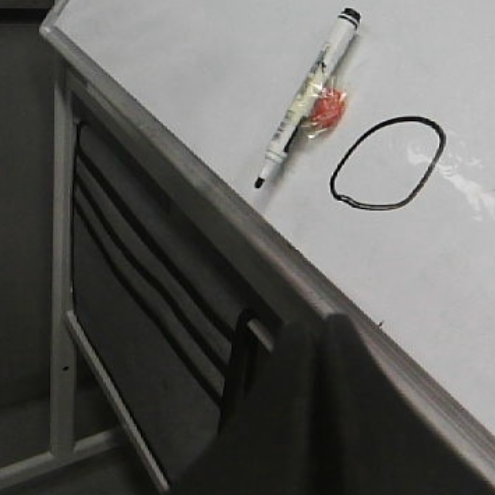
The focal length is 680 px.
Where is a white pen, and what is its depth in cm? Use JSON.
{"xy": [335, 46], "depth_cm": 47.2}
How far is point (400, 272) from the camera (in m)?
0.394
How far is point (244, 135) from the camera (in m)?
0.517
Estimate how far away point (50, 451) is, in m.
1.206
